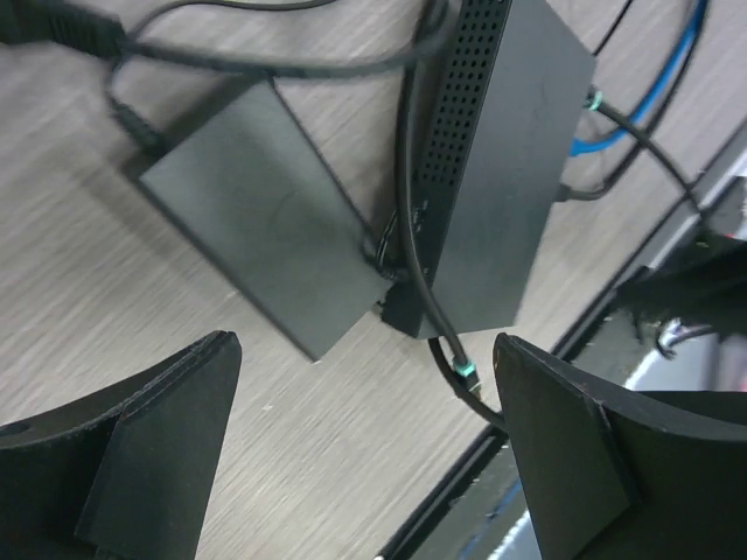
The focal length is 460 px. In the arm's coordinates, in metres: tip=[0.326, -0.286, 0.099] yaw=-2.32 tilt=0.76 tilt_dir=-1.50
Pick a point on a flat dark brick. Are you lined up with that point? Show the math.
Flat dark brick: at (245, 211)
Going straight down, the gripper lands at: (297, 291)
Gap right in the picture: about -0.020 m
Gap up in the picture: about 0.036 m
Picture right, in the arm's axes = (cos(yaw), sin(yaw)) = (cos(-2.32), sin(-2.32)) = (-0.681, -0.732)
Picture up, in the arm's axes = (-sin(yaw), cos(yaw)) = (0.732, -0.681)
Move = gap right * picture right + gap up * picture up = -0.020 * (-0.681, -0.732) + 0.036 * (0.732, -0.681) = (0.040, -0.010) m
Goal = tip + move = (0.326, -0.286) + (0.040, -0.010) = (0.366, -0.296) m
Length of the move = sqrt(0.040^2 + (-0.010)^2) = 0.041 m
Lined up (within 0.02 m)? 0.041 >= 0.02, so no
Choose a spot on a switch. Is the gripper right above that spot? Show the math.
Switch: at (501, 175)
Going straight down, the gripper lands at: (297, 291)
Gap right in the picture: about 0.113 m
Gap up in the picture: about 0.040 m
Picture right, in the arm's axes = (cos(yaw), sin(yaw)) = (cos(-2.32), sin(-2.32)) = (-0.681, -0.732)
Picture up, in the arm's axes = (-sin(yaw), cos(yaw)) = (0.732, -0.681)
Move = gap right * picture right + gap up * picture up = 0.113 * (-0.681, -0.732) + 0.040 * (0.732, -0.681) = (-0.048, -0.110) m
Goal = tip + move = (0.326, -0.286) + (-0.048, -0.110) = (0.278, -0.396) m
Length of the move = sqrt((-0.048)^2 + (-0.110)^2) = 0.120 m
Lined up (within 0.02 m)? 0.120 >= 0.02, so no
